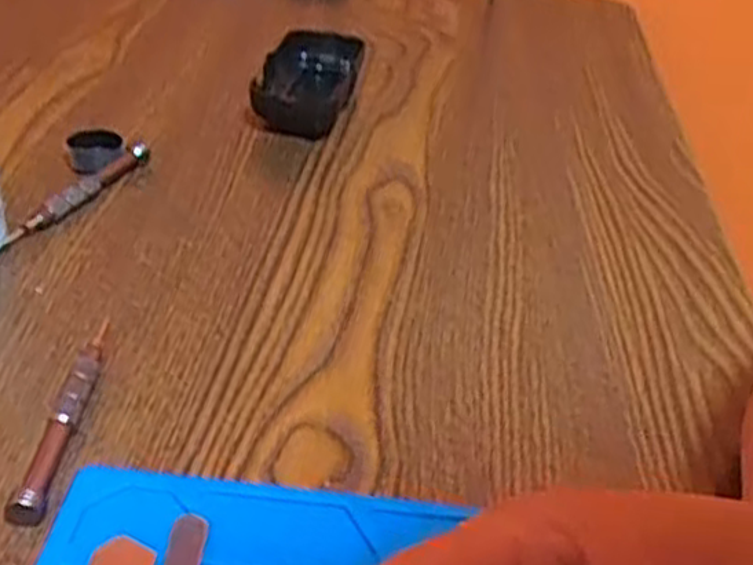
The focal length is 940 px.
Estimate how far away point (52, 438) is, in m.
0.336
